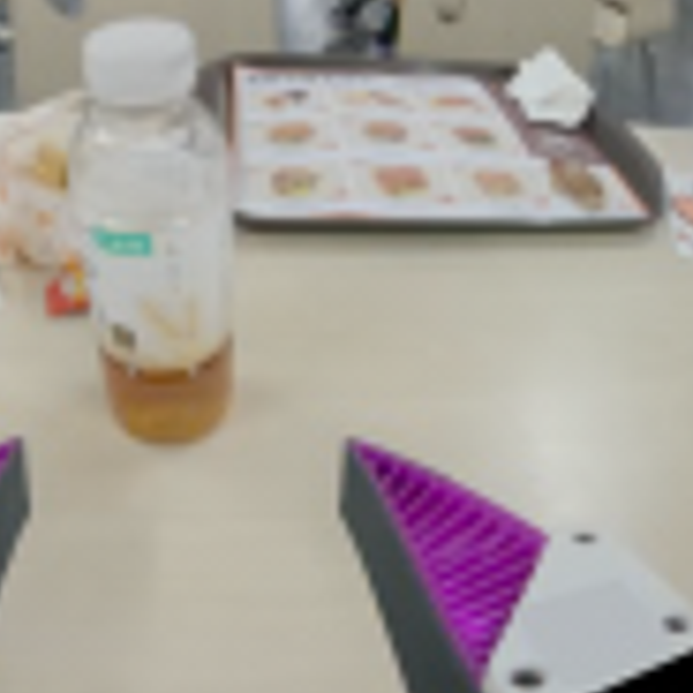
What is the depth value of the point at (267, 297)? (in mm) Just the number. 424
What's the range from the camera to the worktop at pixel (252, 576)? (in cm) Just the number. 29.2
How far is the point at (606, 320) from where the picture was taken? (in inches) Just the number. 17.3
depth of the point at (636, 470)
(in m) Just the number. 0.354
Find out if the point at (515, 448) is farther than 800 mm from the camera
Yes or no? No.
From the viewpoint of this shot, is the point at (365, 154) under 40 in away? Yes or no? Yes.
